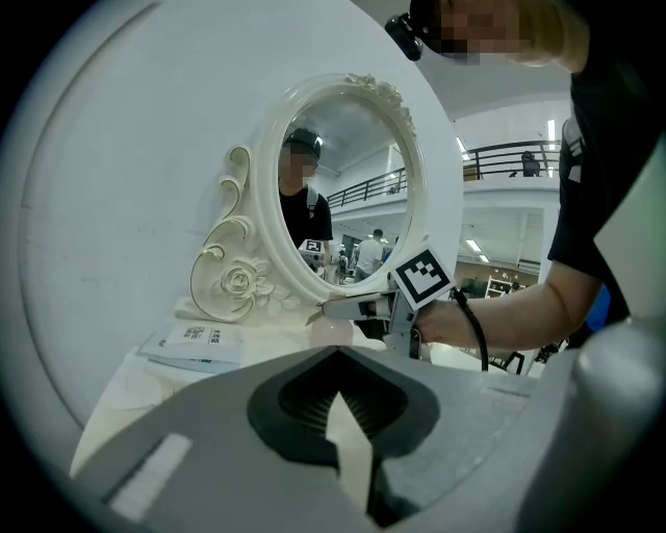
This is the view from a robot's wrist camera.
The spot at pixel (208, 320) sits 0.23 meters from the camera.
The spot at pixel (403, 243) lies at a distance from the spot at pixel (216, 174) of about 0.52 meters.
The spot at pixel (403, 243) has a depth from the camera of 0.50 meters.
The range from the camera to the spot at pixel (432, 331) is 0.19 meters.
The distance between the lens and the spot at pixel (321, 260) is 0.36 meters.
